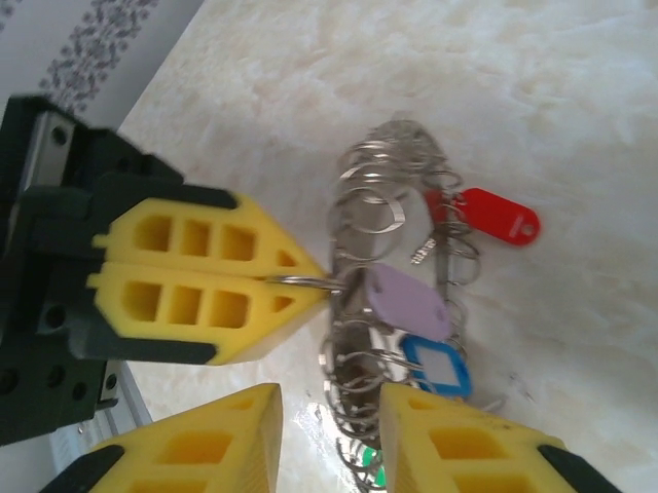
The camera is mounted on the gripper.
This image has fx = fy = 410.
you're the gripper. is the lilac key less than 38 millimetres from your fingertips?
No
